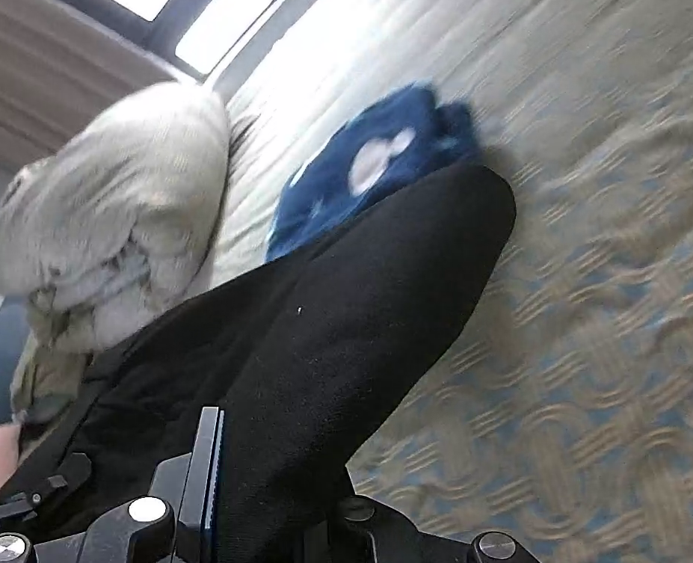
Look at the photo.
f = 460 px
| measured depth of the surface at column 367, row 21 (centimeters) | 84.7 |
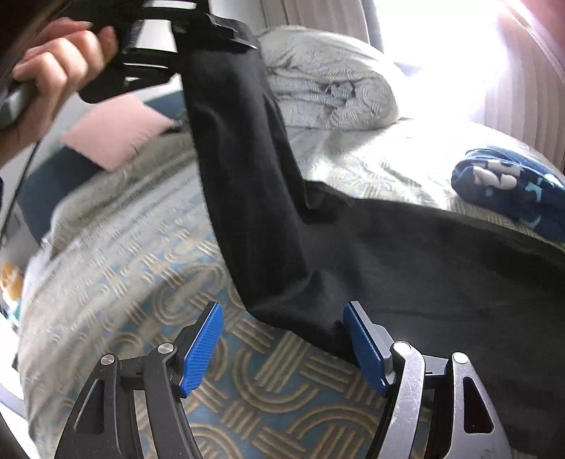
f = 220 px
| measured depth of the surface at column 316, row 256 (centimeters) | 17.8 |
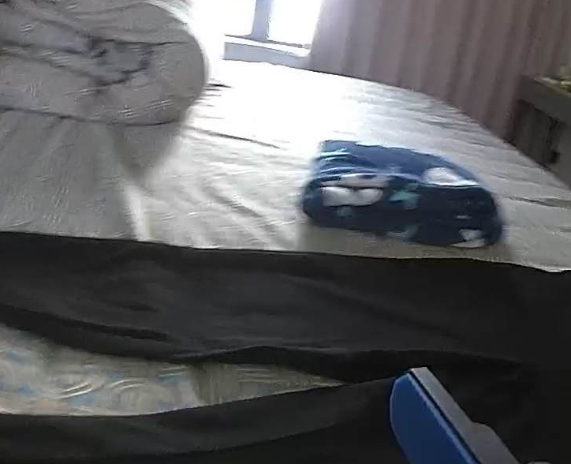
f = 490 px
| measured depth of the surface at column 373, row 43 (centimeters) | 232.8 |
